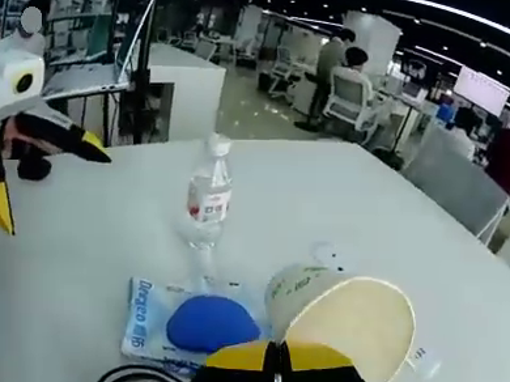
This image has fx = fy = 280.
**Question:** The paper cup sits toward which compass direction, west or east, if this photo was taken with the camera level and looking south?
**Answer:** West

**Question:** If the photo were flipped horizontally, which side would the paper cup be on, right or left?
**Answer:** Left

